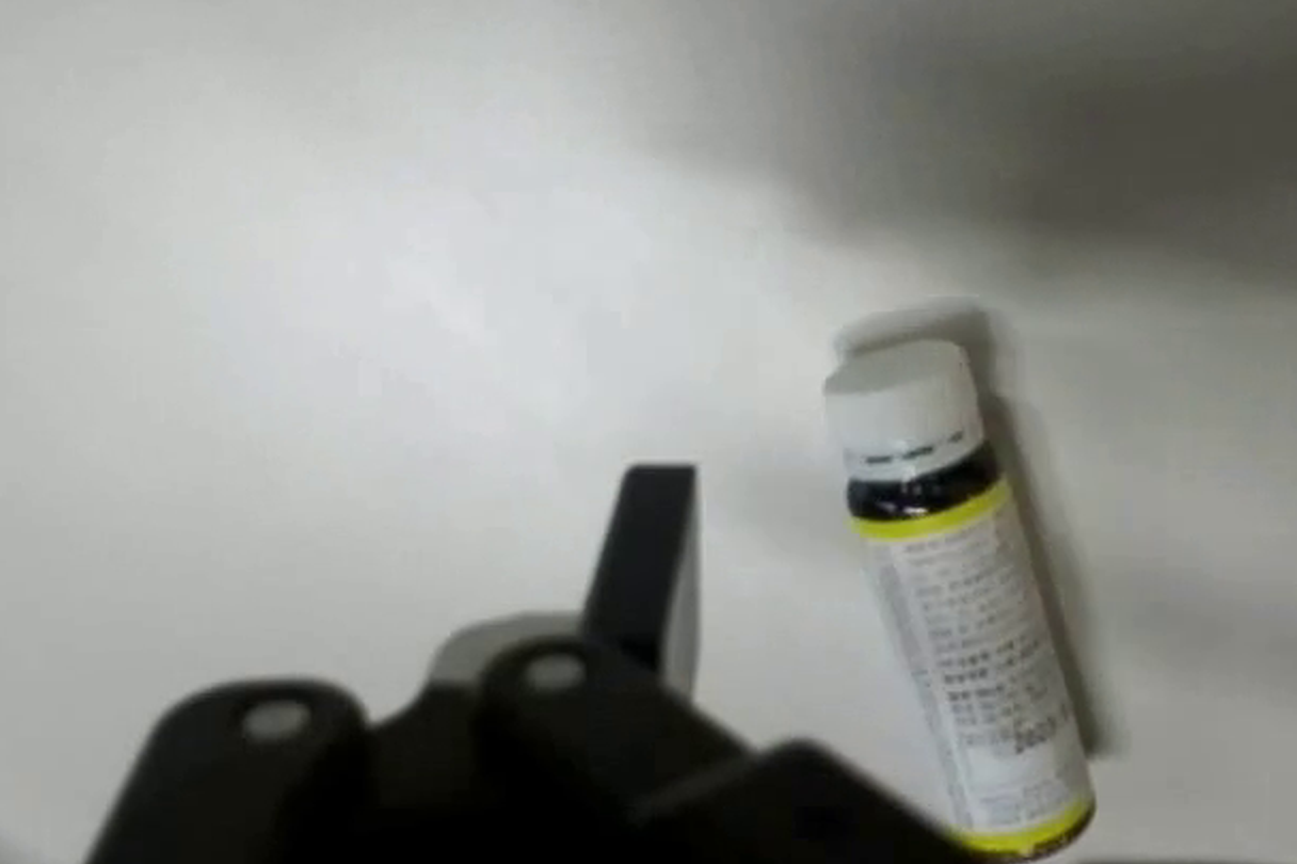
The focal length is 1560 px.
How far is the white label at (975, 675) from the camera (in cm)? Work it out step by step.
True size ≈ 2.1 cm
Edges: (918, 694), (1054, 650)
Size in pixels = sqrt((1054 - 918)^2 + (694 - 650)^2) = 143 px
Distance = focal length * true size / size in pixels = 1560 * 2.1 / 143 = 22.9 cm
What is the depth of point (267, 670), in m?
0.259
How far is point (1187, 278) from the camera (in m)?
0.230
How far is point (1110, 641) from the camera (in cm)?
24.8
